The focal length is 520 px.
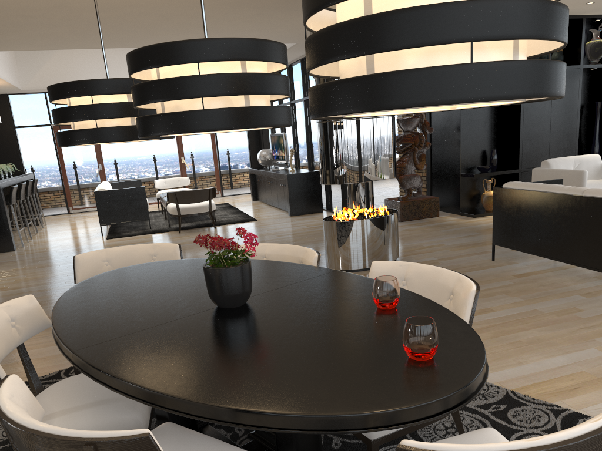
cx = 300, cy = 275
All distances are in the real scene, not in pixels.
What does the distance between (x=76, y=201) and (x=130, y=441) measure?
40.5 ft

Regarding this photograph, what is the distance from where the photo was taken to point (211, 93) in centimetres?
154

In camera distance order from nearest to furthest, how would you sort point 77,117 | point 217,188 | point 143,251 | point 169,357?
point 169,357
point 77,117
point 143,251
point 217,188

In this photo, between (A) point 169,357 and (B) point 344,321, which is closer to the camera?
(A) point 169,357

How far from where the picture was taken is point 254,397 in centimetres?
128

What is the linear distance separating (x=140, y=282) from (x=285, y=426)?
4.89 feet

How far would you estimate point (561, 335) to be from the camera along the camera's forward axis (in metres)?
3.37

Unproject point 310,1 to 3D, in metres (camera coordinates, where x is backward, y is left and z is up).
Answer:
(-1.02, -0.02, 0.54)

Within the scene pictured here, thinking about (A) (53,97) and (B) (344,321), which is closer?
(B) (344,321)

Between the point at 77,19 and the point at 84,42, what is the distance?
50.3 inches

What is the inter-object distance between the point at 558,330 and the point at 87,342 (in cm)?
297

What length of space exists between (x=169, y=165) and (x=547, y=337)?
506 inches

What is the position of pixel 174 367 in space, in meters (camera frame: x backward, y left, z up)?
(-1.49, 0.36, -0.27)

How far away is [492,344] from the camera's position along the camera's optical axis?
10.9 ft

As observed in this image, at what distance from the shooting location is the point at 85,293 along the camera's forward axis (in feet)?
7.67

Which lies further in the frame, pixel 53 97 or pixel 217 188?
pixel 217 188

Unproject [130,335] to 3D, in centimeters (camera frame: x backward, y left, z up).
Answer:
(-177, 58, -21)

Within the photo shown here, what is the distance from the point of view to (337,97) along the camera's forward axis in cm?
100

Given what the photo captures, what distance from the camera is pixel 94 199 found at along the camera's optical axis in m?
12.4

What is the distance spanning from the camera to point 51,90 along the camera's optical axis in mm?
2257

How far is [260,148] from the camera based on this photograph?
43.3ft

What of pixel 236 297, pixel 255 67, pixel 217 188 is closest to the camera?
pixel 255 67

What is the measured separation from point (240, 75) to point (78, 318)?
111 cm
